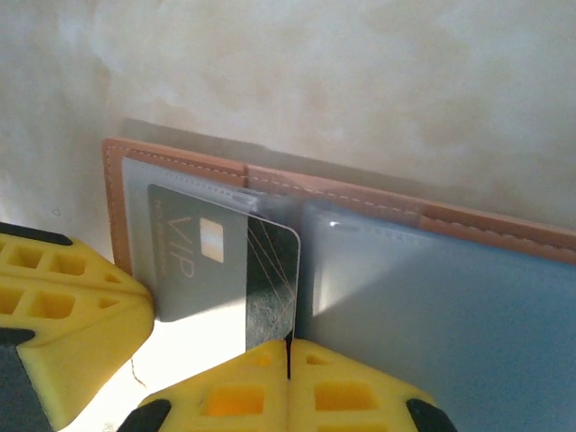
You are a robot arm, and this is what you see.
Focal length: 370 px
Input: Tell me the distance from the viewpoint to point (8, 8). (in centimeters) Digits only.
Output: 14.9
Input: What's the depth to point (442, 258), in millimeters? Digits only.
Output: 71
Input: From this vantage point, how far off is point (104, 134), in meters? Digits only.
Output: 0.133
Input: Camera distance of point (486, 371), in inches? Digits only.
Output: 2.8
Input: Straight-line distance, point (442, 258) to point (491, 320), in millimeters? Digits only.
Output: 14
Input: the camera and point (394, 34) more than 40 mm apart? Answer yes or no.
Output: Yes.
